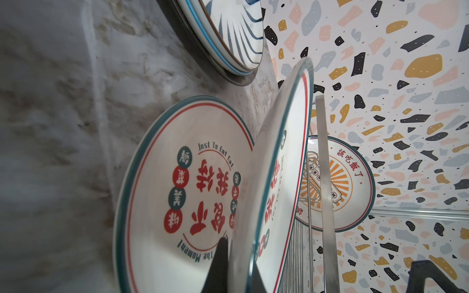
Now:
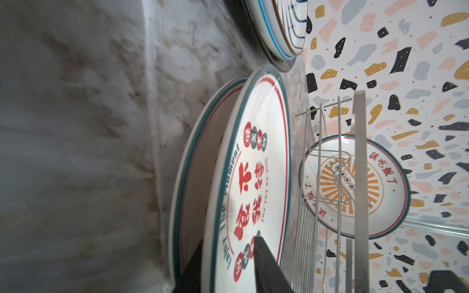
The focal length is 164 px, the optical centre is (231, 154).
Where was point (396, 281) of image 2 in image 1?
[384, 269]
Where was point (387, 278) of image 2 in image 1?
[376, 267]
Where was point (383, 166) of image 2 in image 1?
[349, 161]
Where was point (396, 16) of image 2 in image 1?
[348, 26]
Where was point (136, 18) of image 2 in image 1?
[82, 59]
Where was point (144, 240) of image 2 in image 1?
[102, 254]
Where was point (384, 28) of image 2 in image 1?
[339, 37]
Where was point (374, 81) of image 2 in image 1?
[338, 84]
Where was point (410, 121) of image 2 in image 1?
[375, 117]
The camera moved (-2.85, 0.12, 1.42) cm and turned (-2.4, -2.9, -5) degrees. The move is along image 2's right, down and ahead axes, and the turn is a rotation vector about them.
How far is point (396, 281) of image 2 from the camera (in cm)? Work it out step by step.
In image 1: (384, 269)
Lens distortion: small, but non-square pixels can throw off triangulation
Depth ≈ 64.8 cm
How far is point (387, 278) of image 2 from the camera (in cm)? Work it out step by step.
In image 1: (376, 267)
Lens distortion: small, but non-square pixels can throw off triangulation
Depth ≈ 66.1 cm
